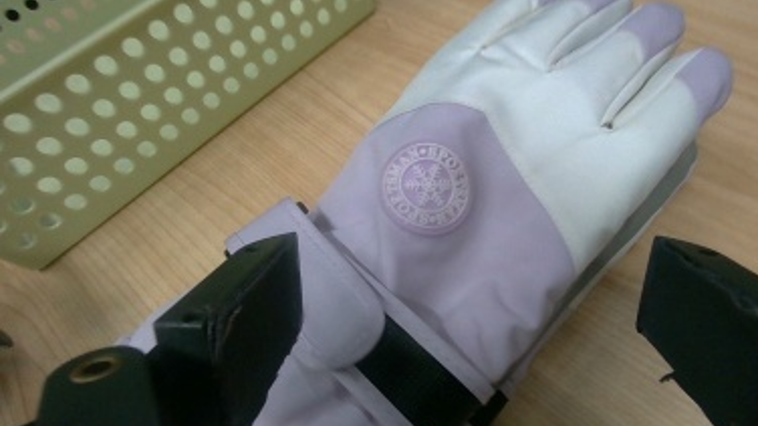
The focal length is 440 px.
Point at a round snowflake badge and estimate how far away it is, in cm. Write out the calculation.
Position in the image: (428, 186)
Opposite edges: (425, 142), (425, 229)
Size in the image = 229 - 142 = 87 px
Physical size: about 2.7 cm
Depth = focal length * physical size / size in the image = 440 * 2.7 / 87 = 13.7 cm
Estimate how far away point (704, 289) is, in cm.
7.6
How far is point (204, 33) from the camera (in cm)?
23.0
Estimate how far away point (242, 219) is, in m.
0.236
